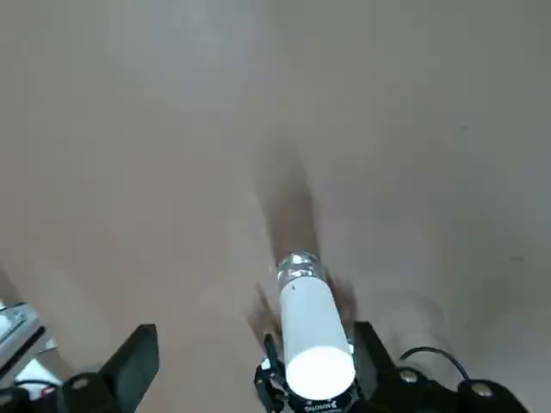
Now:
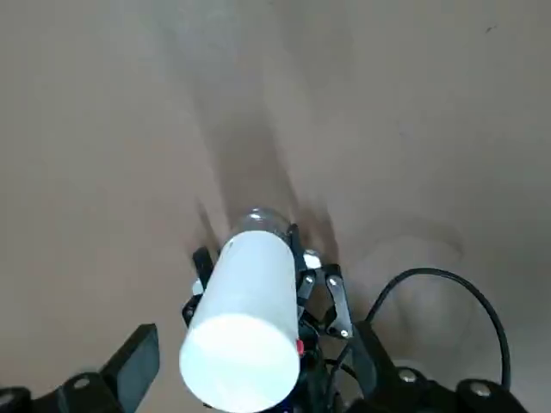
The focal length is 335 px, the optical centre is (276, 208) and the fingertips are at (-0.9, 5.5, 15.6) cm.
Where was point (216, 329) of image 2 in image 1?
[304, 362]
